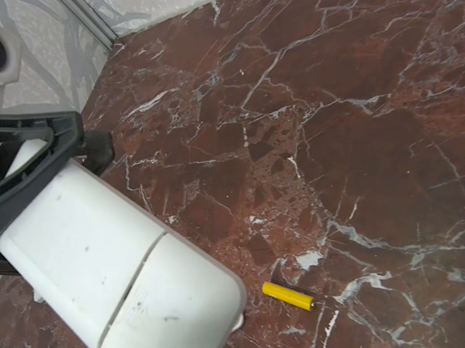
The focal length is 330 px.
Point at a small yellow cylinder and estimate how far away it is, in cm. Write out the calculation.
Position in the image: (299, 299)
Edge pixels: (262, 287), (312, 304)
Size in the image = sqrt((312 - 262)^2 + (304 - 287)^2) = 53 px
Actual size ≈ 4.1 cm
Depth = focal length * actual size / size in the image = 330 * 4.1 / 53 = 25.5 cm
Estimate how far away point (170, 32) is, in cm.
60.4
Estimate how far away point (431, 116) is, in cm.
26.9
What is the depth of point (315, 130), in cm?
33.1
